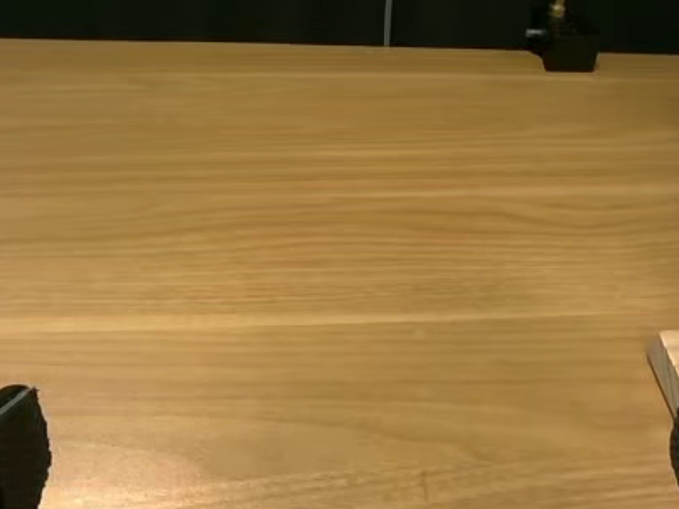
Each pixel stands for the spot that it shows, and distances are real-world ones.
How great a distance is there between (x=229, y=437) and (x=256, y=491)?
2.6 cm

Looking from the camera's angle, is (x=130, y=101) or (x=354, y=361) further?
(x=130, y=101)

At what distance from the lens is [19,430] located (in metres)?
0.08

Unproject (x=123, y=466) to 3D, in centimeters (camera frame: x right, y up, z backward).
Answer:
(-8.1, -7.9, -25.6)

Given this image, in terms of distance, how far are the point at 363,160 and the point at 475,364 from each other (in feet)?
0.59

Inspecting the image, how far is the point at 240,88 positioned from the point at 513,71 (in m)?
0.24

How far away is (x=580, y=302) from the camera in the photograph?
33.9 cm

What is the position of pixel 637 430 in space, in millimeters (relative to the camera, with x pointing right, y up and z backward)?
(125, -73, -279)

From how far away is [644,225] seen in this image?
1.301 feet

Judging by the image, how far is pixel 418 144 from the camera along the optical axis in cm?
45.9

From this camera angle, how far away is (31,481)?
8.0cm

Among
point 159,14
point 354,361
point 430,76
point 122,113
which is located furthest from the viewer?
point 159,14

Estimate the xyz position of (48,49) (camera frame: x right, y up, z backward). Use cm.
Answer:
(-25.0, 17.6, -55.4)

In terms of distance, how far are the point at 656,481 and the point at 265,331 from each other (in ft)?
0.57

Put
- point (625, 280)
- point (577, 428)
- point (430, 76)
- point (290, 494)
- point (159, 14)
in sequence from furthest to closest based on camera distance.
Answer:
1. point (159, 14)
2. point (430, 76)
3. point (625, 280)
4. point (577, 428)
5. point (290, 494)

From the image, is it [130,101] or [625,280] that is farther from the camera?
[130,101]

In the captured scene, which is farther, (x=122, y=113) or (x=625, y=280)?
(x=122, y=113)

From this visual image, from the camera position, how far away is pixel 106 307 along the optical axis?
0.32 metres

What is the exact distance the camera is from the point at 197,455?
0.856ft

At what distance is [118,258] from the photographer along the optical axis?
34.9 cm

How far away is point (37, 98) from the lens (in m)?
0.48

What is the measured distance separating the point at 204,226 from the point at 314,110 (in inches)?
6.28
